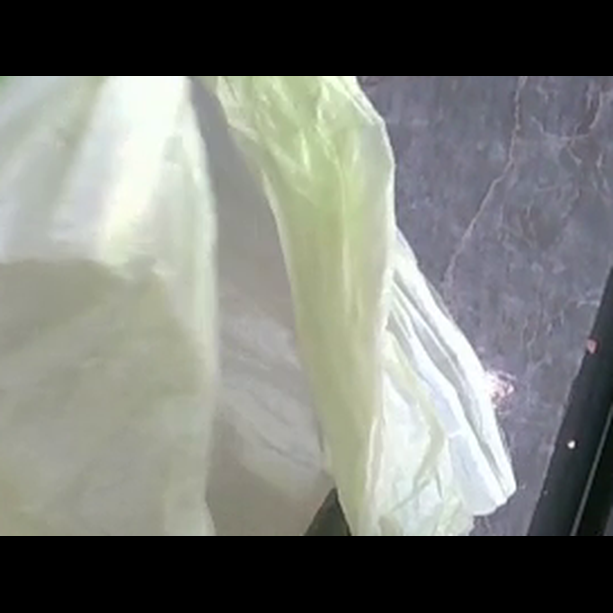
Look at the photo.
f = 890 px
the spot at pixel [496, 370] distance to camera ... 14.3in
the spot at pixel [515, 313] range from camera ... 14.5in
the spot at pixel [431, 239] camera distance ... 14.0in
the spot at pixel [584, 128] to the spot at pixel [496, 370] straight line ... 4.5in
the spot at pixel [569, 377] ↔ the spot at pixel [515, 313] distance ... 1.5in
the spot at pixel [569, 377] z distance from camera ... 14.8in
